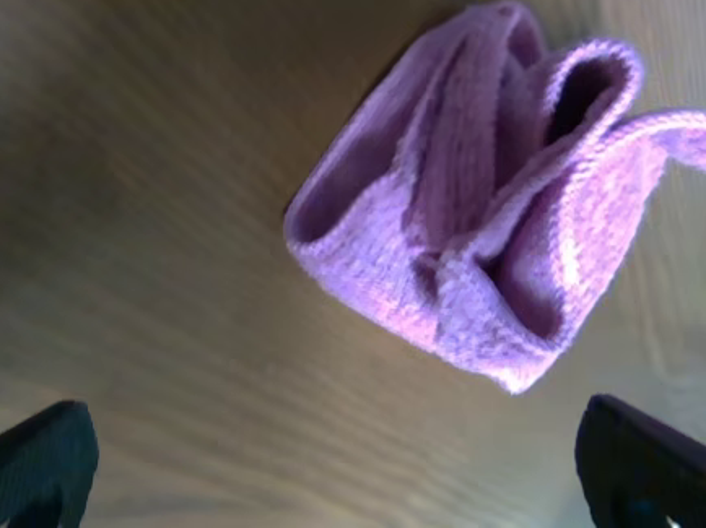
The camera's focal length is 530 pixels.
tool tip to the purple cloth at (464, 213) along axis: 6cm.
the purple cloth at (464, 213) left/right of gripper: Right.
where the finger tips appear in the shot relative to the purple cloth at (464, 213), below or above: Below.
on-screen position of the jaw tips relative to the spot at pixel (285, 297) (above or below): Below.
